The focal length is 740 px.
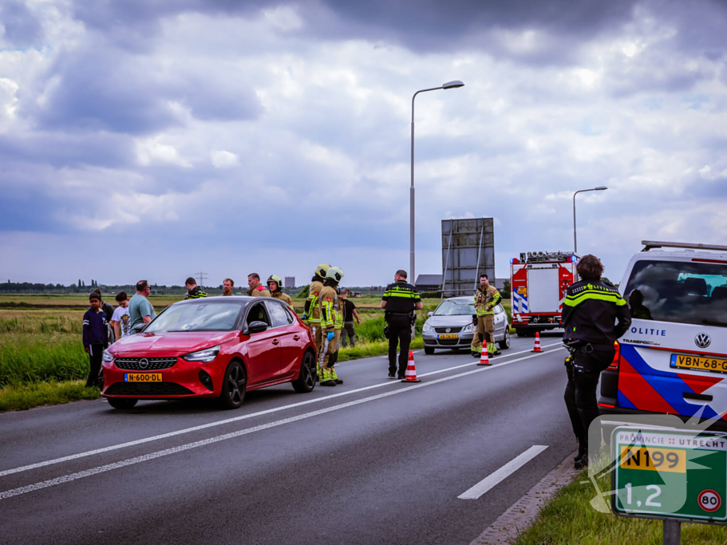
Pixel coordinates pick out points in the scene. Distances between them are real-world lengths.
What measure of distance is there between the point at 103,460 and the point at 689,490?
5.88 m

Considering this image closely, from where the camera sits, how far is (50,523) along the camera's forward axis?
497 cm

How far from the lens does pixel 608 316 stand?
6.35 meters

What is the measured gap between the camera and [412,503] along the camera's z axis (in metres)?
5.56

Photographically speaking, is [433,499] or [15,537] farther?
[433,499]

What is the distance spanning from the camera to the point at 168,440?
7.93 metres

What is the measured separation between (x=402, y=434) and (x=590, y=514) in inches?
145

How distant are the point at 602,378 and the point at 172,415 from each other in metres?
5.64

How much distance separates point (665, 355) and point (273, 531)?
3753 mm

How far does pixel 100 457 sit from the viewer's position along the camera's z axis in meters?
7.08

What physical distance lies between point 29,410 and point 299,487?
6.11 metres

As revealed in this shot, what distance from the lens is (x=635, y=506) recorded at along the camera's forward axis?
2415 mm

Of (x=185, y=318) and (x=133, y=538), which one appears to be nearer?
(x=133, y=538)

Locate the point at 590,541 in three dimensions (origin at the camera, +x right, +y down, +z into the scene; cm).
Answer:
(132, 157, 435)

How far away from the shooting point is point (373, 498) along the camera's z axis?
5.70 metres

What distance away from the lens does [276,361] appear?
11349 millimetres

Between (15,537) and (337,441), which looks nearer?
(15,537)

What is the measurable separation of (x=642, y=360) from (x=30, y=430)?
674 cm

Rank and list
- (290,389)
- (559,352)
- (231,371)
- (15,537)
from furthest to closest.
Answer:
1. (559,352)
2. (290,389)
3. (231,371)
4. (15,537)

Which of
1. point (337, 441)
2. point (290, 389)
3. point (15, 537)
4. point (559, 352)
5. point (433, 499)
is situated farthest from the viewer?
point (559, 352)

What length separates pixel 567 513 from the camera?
16.2ft

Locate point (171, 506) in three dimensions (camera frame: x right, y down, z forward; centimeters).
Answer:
(-140, 170, 542)

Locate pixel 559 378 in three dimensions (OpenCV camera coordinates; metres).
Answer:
(3.76, 2.04, 14.31)
